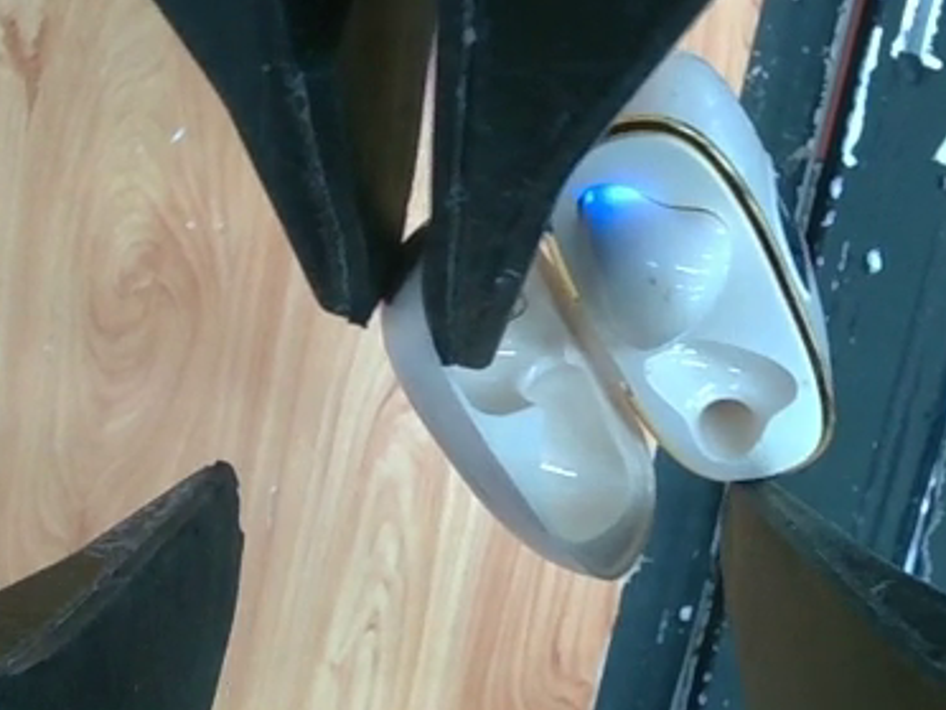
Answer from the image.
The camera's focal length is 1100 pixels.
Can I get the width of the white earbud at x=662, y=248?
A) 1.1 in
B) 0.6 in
B

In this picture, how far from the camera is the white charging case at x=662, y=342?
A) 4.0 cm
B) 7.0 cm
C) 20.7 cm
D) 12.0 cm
D

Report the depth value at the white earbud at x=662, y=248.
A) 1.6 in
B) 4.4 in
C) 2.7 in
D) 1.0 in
B

